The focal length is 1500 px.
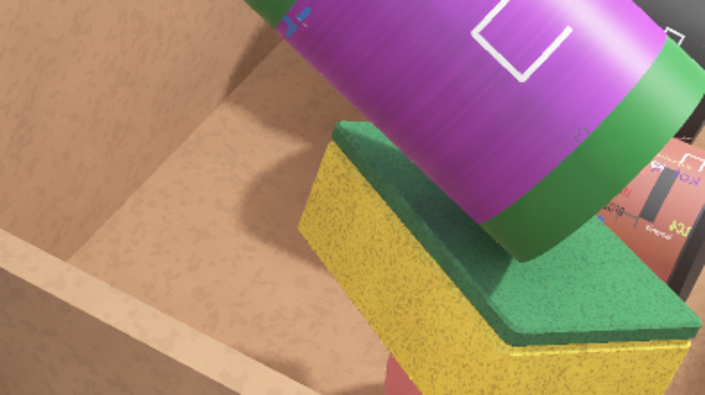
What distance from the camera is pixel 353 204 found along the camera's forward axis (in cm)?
43.5

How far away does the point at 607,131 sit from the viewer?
36.3 cm

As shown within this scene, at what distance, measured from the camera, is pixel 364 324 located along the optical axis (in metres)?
0.542

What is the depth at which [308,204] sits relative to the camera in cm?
45.6
